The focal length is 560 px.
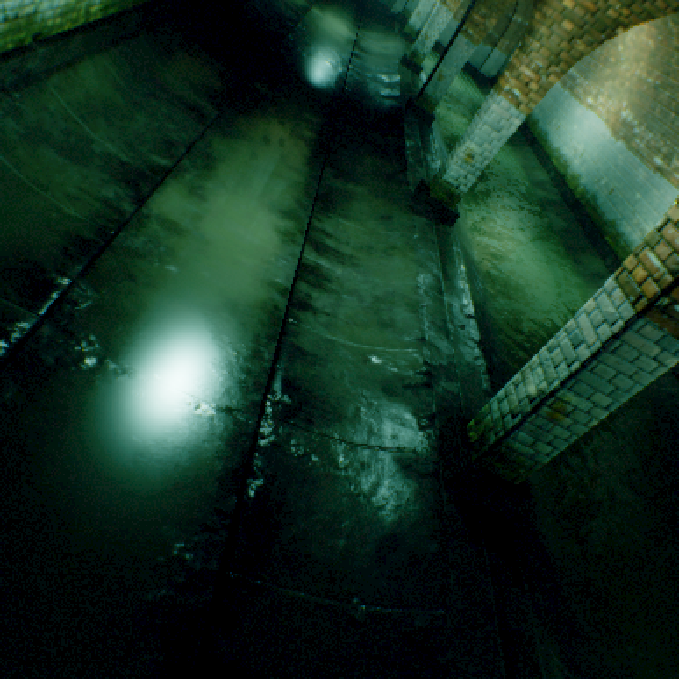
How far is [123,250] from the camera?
4931 millimetres

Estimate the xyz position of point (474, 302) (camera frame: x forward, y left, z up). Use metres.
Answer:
(7.02, -1.70, 0.45)

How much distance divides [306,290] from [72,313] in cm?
228

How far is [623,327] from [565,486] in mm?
2877

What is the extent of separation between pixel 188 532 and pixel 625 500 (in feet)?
16.7

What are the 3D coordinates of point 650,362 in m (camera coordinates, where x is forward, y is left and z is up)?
(3.42, -1.91, -0.14)

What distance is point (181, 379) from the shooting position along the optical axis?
4.23 metres

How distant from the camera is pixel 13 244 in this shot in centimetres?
409

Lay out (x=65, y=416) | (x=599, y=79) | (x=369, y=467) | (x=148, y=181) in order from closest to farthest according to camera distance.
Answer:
(x=65, y=416) → (x=369, y=467) → (x=148, y=181) → (x=599, y=79)

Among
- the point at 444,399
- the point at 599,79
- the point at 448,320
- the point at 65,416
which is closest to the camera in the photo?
the point at 65,416

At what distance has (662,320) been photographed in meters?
3.22

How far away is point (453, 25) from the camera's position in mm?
24318

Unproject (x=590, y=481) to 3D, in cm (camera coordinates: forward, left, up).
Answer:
(621, -279, -159)

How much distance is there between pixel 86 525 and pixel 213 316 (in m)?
2.17

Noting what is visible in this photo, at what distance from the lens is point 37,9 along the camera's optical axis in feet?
16.3

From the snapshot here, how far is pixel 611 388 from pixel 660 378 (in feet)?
20.3

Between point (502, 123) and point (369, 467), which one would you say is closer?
point (369, 467)

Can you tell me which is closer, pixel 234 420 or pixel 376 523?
pixel 376 523

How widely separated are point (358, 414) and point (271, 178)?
4.12 metres

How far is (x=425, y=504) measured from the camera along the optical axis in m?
3.96

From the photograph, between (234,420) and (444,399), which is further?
(444,399)

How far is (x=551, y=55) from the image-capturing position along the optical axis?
6817 mm

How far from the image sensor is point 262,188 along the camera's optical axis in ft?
23.4
